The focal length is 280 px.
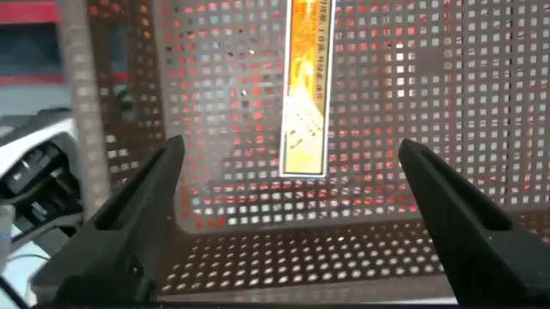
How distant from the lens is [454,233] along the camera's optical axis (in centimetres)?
8.7

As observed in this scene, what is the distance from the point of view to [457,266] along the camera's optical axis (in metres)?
0.08

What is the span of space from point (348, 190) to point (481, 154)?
0.14m

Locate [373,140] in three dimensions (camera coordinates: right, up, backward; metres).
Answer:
(0.097, 0.013, -0.272)

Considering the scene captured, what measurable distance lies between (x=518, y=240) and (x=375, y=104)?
209 mm

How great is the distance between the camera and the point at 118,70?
213 mm

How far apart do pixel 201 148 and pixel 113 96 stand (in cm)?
8.8

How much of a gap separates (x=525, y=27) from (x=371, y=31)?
0.14 metres

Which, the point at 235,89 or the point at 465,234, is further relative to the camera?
the point at 235,89

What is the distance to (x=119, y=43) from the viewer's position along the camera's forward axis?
0.22 m

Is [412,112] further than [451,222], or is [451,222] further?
[412,112]

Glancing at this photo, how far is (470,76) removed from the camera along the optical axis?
0.26m

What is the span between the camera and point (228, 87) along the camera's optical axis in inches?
10.31

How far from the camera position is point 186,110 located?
0.26 m

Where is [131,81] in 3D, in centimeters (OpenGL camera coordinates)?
(-11.4, 5.9, -22.6)

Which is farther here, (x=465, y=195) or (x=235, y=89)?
(x=235, y=89)

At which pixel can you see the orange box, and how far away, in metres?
(307, 86), 0.256 metres

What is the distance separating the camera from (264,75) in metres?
0.26
